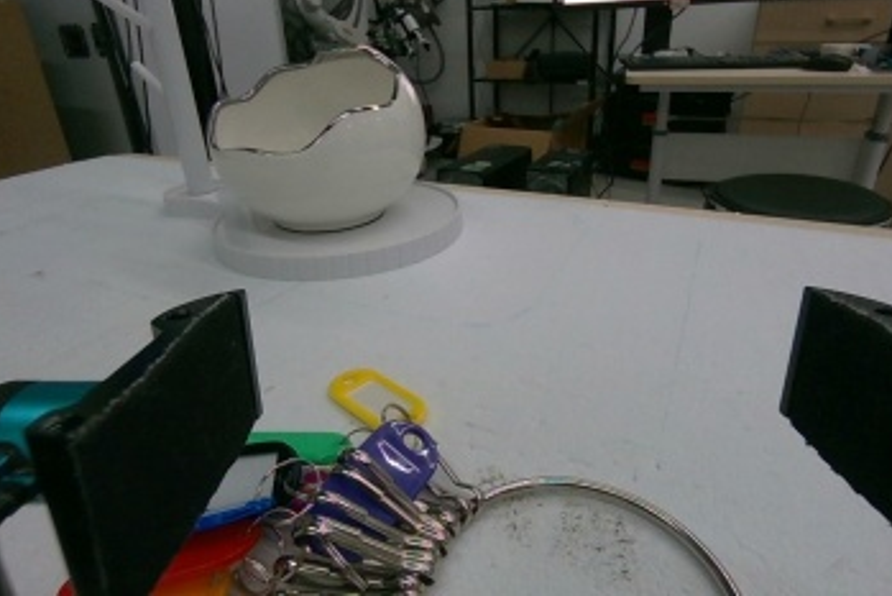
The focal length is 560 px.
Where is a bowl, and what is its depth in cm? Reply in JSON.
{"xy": [318, 139], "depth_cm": 29.7}
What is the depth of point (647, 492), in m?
0.171
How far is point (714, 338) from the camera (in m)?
0.244
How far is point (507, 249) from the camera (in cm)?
34.7
